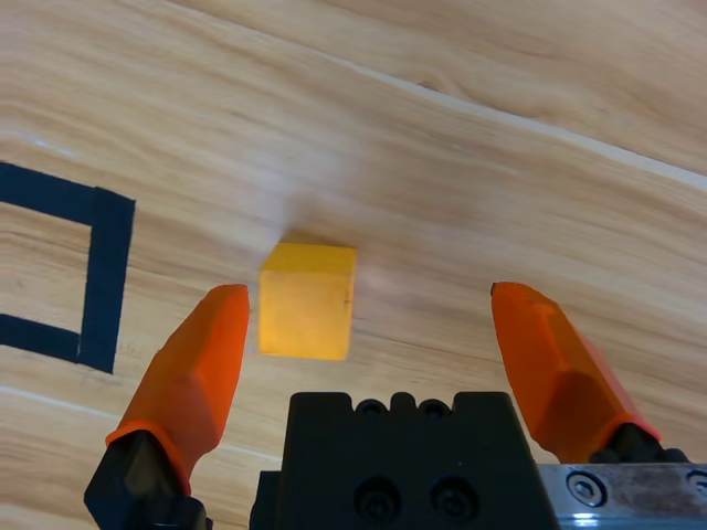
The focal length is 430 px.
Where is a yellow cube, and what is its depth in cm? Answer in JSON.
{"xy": [305, 278], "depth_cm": 17.7}
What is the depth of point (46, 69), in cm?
18.8
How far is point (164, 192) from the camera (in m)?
0.205
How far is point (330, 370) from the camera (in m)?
0.236
